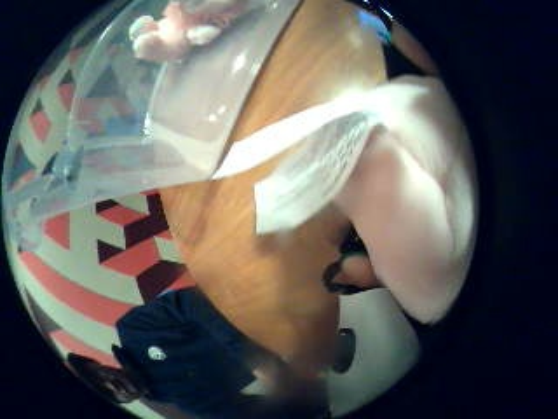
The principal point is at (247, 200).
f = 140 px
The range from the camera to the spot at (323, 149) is 90 millimeters.
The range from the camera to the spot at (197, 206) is 178 millimeters.
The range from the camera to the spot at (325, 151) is 90 millimeters.
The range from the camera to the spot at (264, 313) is 152 millimeters.
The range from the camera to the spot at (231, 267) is 166 millimeters.
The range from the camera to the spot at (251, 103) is 111 millimeters.
